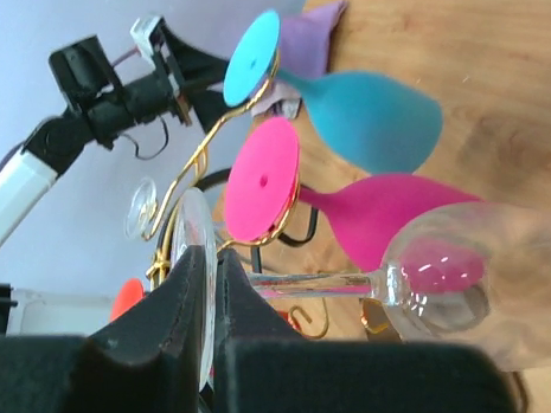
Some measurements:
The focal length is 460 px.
Depth estimate for point (x=122, y=234), please. Roughly is fine. Reply in plain English. -> Relative to the camera, point (x=122, y=234) sits at a depth of 95 cm.
How far from the camera would you say point (x=450, y=182) is? Roughly is fine. Reply in plain English. -> The image puts point (x=450, y=182) at a depth of 49 cm.
Of point (x=36, y=23) and point (x=548, y=191), which one is farther from the camera? Reply in plain English. -> Of point (x=548, y=191) and point (x=36, y=23), the camera is farther from point (x=36, y=23).
Point (x=59, y=290) — depth? Roughly is fine. Reply in plain English. -> From the look of it, point (x=59, y=290) is 94 cm from the camera.
From the camera, how far is point (x=83, y=142)? Roughly is fine. Reply in plain English. -> The distance from the camera to point (x=83, y=142) is 55 cm.
Quick one: depth of point (x=370, y=116)? Roughly is fine. Reply in plain English. -> The camera's distance to point (x=370, y=116) comes out to 37 cm.
Find the real distance, not the image one, between point (x=122, y=234) and point (x=36, y=23). Roughly is fine. Reply in plain English. -> The vector from point (x=122, y=234) to point (x=36, y=23) has a length of 44 cm.
